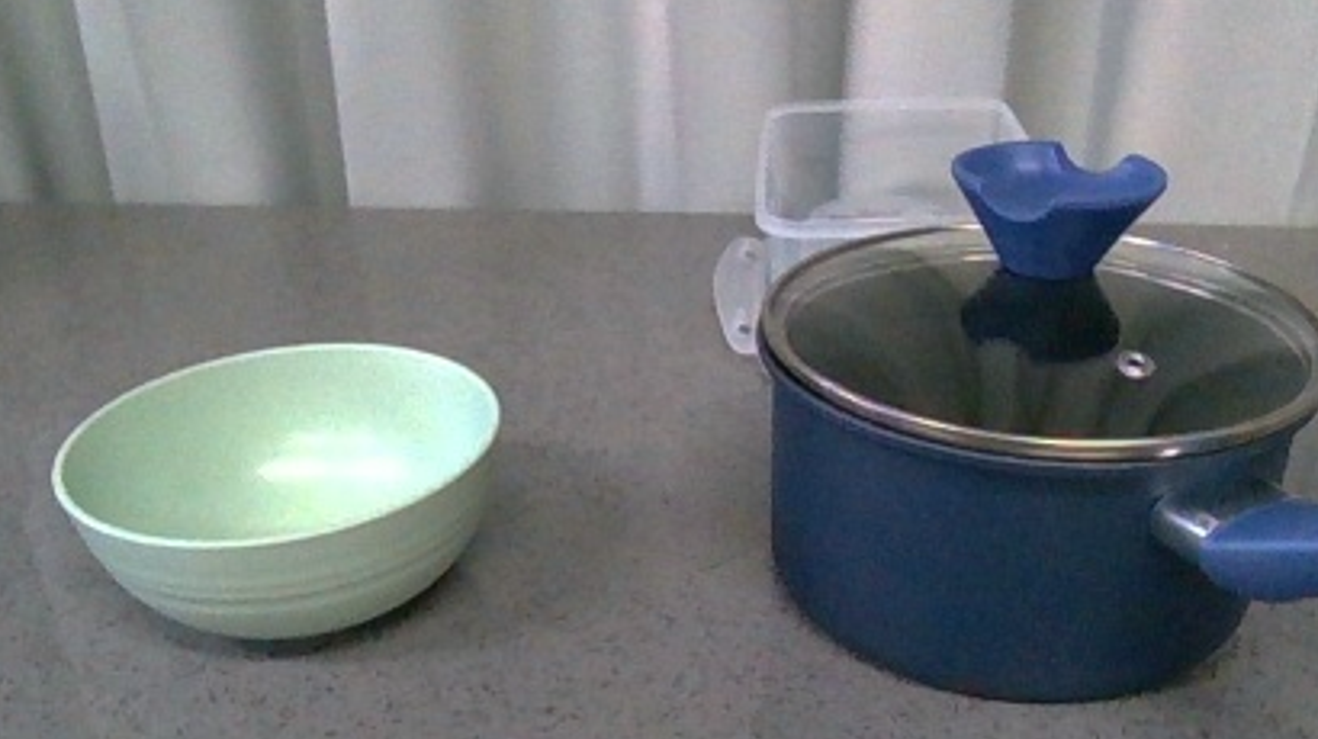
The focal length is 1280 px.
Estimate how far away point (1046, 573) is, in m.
0.343
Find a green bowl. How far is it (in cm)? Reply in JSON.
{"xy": [274, 493], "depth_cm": 45.1}
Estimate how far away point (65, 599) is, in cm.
42.0
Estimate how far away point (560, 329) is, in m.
0.617
